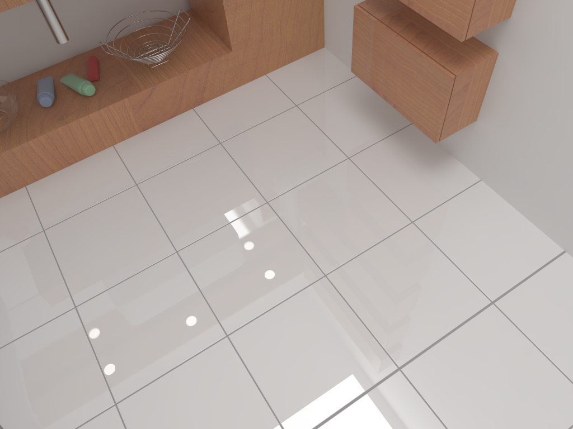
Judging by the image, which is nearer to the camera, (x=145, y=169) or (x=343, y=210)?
(x=343, y=210)

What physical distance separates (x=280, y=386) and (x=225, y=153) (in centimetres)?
85

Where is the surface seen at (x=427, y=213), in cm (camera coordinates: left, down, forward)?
(-45, 0, 157)

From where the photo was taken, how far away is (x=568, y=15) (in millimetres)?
1100

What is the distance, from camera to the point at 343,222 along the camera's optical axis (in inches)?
62.0

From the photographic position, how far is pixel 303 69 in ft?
6.64

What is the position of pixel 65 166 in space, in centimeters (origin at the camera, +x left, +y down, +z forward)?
(80, -17, 179)

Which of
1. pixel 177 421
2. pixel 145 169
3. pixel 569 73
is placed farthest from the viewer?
pixel 145 169

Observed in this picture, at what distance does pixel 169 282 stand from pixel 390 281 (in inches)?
25.8

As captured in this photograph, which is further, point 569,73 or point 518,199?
point 518,199

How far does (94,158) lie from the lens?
1.82m

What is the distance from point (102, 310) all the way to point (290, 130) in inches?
35.2

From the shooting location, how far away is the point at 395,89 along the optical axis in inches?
59.6

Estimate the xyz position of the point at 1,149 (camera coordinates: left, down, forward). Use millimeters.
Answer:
(938, -213, 1632)

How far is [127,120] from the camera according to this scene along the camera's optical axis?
1806mm

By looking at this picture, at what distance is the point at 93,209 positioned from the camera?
168 centimetres

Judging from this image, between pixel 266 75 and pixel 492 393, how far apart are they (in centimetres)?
141

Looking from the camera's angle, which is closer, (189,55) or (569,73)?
(569,73)

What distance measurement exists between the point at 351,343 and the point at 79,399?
73cm

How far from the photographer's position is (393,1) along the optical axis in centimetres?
149

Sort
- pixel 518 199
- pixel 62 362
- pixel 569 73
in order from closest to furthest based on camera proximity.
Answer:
pixel 569 73 → pixel 62 362 → pixel 518 199

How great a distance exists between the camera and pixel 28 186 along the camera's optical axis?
1.76 metres

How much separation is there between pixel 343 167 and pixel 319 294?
489mm
